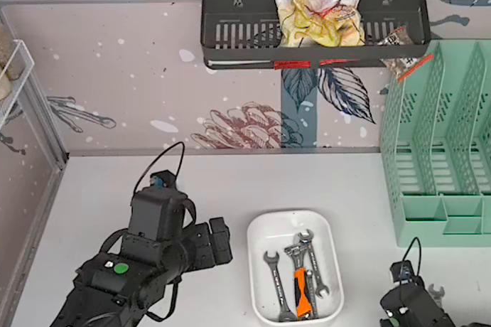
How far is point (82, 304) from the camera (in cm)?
52.9
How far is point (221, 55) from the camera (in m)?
0.937
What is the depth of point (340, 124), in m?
1.239
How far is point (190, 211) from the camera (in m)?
0.643
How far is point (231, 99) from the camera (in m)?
1.185
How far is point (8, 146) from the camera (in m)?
1.083
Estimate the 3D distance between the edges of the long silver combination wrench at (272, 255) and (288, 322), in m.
0.142
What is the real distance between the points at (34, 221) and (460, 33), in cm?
102.0
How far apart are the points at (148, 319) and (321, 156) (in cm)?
72.3
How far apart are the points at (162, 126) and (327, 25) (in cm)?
52.4
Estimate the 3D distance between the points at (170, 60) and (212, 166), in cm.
27.9
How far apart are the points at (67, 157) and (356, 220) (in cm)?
71.2
